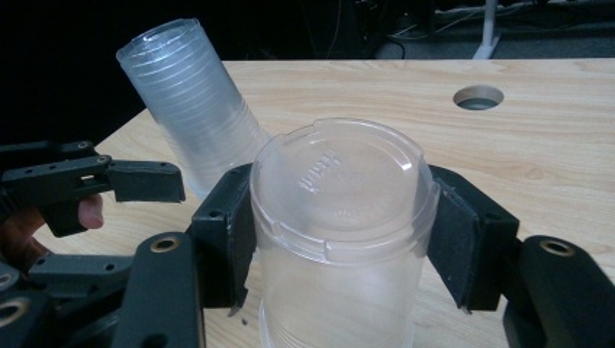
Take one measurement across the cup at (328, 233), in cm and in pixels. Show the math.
Real size ≈ 4.3 cm
Edges: (257, 233), (430, 233)
Size in the image = 430 - 257 = 173 px
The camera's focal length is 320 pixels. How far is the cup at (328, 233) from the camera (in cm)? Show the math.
Depth = focal length · real size / size in the image = 320 · 4.3 / 173 = 8.0 cm
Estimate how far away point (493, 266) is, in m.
0.071
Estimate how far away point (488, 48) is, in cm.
146.9
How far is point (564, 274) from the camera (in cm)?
5.7
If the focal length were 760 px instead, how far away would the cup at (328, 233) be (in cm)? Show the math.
Depth = focal length · real size / size in the image = 760 · 4.3 / 173 = 18.9 cm
